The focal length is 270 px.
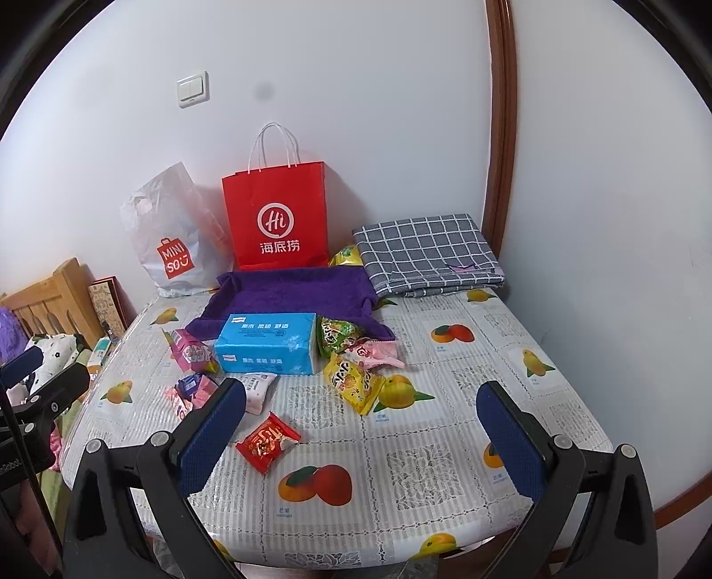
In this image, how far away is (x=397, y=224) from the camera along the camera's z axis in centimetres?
68.2

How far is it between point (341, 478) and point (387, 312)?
13.01 inches

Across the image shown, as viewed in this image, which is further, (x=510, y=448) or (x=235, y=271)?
(x=235, y=271)

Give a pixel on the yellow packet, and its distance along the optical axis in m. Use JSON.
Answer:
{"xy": [351, 384], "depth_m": 0.346}

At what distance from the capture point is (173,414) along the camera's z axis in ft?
1.025

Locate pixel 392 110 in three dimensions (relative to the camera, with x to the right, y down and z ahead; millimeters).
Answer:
(75, -466, 545)

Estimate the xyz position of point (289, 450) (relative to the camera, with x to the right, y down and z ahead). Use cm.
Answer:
(-8.8, 17.9, 29.2)

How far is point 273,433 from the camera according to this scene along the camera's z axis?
28.7cm

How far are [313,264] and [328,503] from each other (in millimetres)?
512

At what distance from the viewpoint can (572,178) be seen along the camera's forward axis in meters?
0.399

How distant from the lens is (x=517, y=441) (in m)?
0.071

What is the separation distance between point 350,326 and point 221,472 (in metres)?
0.278

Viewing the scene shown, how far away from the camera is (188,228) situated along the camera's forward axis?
51.1 centimetres

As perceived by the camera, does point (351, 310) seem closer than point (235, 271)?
Yes

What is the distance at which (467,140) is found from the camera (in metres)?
0.599

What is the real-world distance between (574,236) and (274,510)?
2.237ft

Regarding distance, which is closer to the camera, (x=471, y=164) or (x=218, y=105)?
(x=218, y=105)

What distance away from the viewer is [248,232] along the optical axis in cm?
57.7
